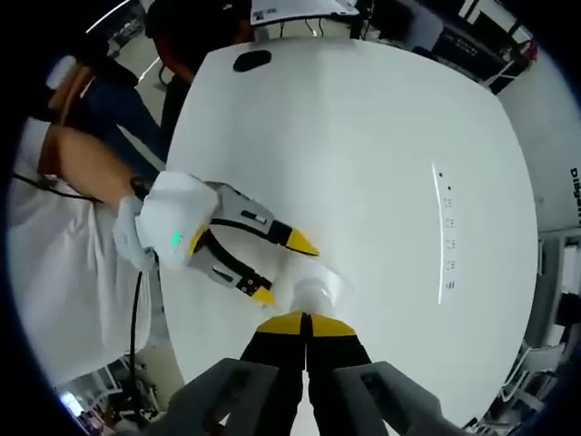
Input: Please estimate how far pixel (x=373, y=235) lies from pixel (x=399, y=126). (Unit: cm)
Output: Roughly 24.3 cm.
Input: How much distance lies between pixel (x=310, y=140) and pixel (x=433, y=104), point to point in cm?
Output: They're about 36.5 cm apart.
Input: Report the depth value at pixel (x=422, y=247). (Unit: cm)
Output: Estimated at 30.4 cm.
